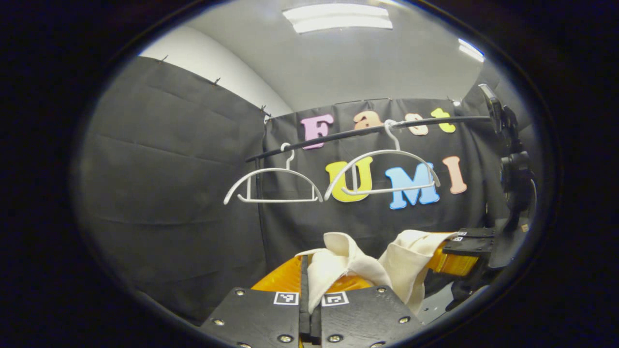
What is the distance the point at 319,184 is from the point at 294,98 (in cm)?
226.2

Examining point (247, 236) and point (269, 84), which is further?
point (269, 84)

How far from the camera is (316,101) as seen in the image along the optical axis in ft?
8.29

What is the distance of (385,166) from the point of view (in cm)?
90.6

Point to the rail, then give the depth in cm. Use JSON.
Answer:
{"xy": [367, 130], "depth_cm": 36.2}

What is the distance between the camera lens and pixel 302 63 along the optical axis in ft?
5.52

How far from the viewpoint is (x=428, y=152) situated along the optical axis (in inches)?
30.94

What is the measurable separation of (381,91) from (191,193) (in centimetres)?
281.8

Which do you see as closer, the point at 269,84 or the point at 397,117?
the point at 397,117

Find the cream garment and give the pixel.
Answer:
[358, 266]

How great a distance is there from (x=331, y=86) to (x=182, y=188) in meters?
2.53

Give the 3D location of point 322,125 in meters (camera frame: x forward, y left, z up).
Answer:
(1.205, -0.120, 0.473)

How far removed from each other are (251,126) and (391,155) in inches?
44.40

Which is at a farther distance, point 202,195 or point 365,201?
point 365,201

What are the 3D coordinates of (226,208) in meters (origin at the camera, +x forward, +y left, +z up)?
(0.785, 0.470, -0.206)

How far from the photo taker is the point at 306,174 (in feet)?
3.57

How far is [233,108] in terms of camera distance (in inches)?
40.48

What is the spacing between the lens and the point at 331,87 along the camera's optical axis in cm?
214.3

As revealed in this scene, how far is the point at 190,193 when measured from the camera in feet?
2.01
